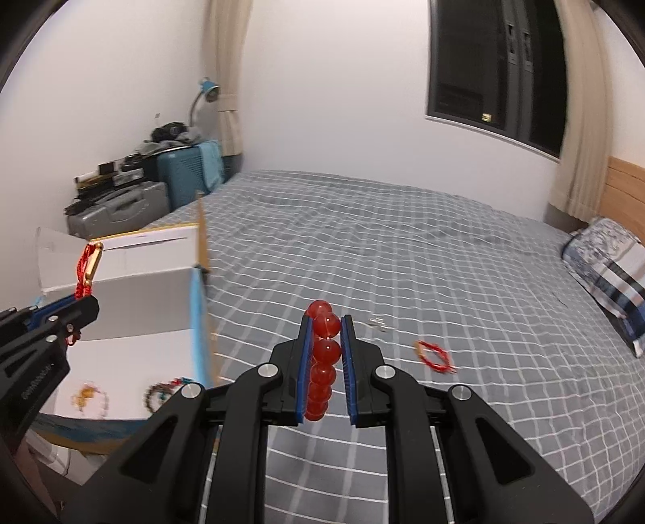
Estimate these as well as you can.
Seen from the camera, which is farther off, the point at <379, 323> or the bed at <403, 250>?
The bed

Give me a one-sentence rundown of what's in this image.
A bedroom seen from a gripper's camera, with a grey checked bed, an open box with bracelets in it, luggage by the wall and a dark window.

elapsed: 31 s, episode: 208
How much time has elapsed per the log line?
31 s have elapsed.

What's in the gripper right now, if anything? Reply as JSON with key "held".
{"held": "red beaded bracelet"}

